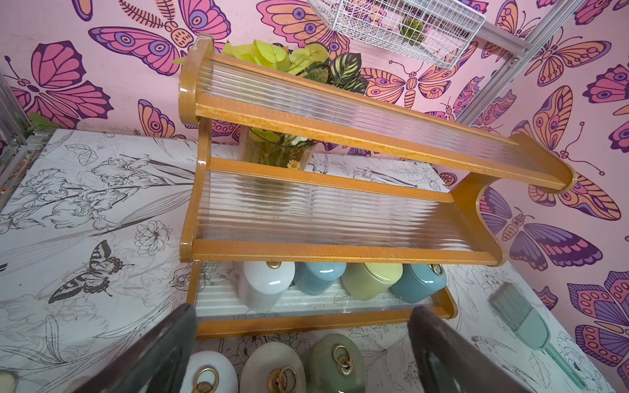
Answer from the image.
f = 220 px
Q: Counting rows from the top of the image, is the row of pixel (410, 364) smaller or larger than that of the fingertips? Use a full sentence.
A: The row number is larger for pixel (410, 364).
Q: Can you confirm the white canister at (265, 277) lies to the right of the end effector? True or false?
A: false
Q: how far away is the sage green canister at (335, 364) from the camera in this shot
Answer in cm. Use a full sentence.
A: The camera depth at the sage green canister at (335, 364) is 26.3 cm.
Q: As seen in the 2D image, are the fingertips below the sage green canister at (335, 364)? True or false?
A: False.
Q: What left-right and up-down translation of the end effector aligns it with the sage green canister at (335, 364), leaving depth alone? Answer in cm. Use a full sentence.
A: Lining the jaws up with the sage green canister at (335, 364) requires a translation of 3.7 cm to the right and 20.3 cm down.
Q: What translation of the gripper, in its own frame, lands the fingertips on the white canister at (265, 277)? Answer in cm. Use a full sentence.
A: The TCP reaches the white canister at (265, 277) after a tool-frame translation of 5.1 cm to the left, 13.7 cm down and 15.0 cm forward.
